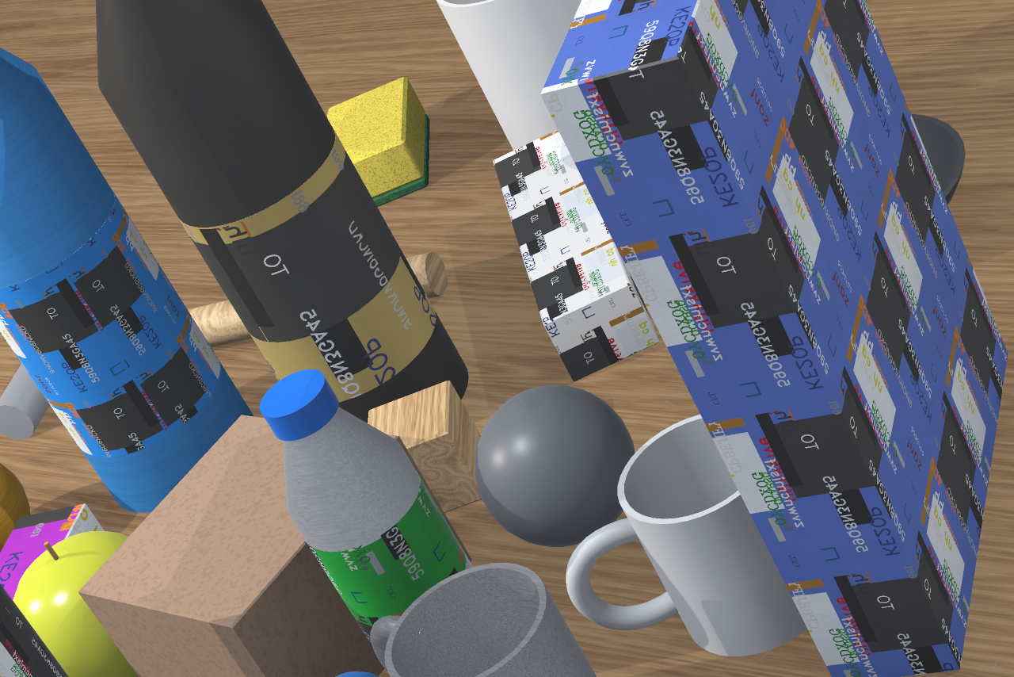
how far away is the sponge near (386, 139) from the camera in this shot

about 1.42 m

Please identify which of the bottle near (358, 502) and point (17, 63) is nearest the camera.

the bottle near (358, 502)

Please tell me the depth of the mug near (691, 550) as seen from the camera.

about 0.94 m

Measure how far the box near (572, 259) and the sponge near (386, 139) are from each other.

about 0.25 m

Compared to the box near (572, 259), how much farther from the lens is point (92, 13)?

about 0.72 m

